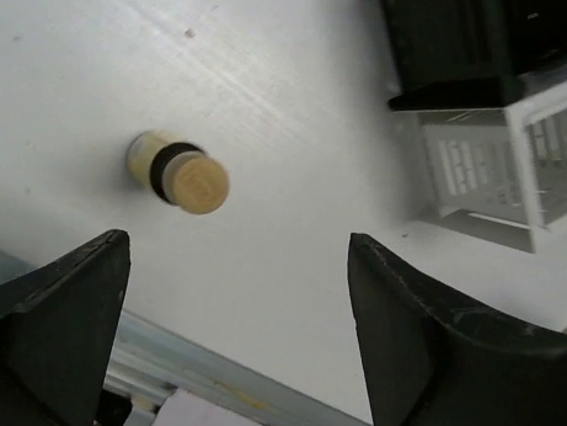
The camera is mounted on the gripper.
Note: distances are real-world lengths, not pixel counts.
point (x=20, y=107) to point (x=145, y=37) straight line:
10.1 cm.
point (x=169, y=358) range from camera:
39.6 cm.
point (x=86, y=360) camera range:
11.4 cm.
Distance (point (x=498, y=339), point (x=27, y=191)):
33.6 cm.
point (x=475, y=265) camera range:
50.7 cm.
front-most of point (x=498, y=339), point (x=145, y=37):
Point (x=498, y=339).
